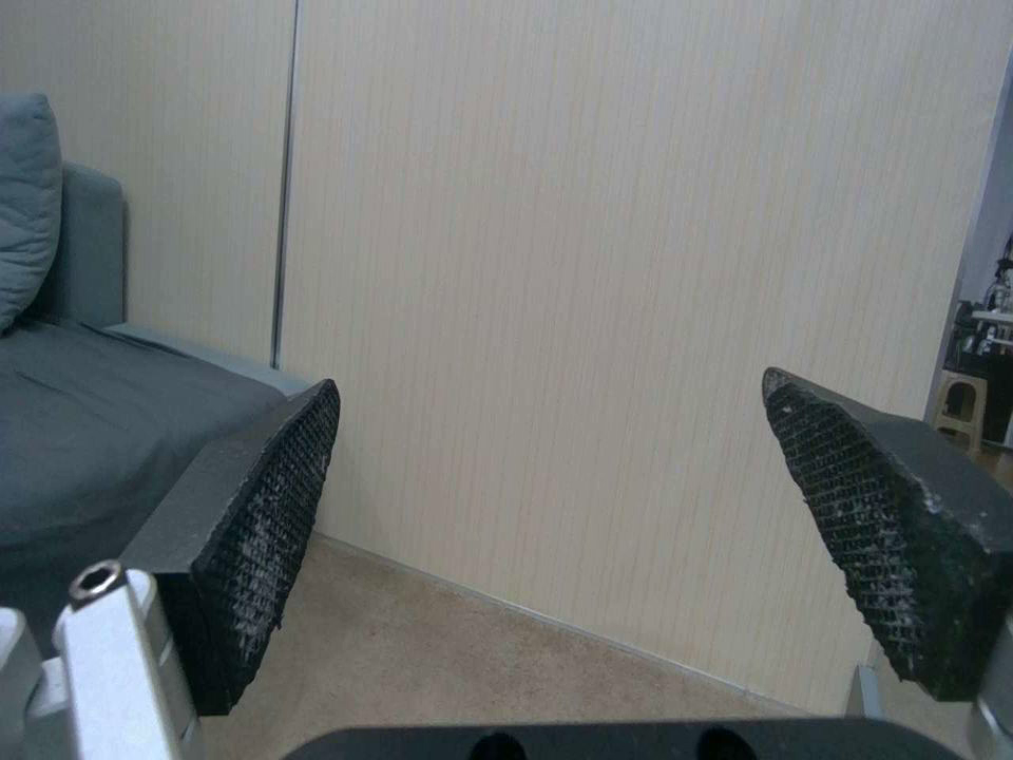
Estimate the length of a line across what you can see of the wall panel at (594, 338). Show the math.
True span: about 128.3 cm
Opposite edges: (284, 322), (934, 356)
Apparent span = sqrt((934 - 284)^2 + (356 - 322)^2) = 651 px
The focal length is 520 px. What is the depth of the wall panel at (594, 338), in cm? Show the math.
Distance = focal length * true span / apparent span = 520 * 128.3 / 651 = 102.5 cm
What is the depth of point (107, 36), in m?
1.185
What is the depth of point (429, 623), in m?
1.038
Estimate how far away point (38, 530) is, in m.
0.585
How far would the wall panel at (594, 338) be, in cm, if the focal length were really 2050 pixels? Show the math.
Distance = focal length * true span / apparent span = 2050 * 128.3 / 651 = 404.0 cm
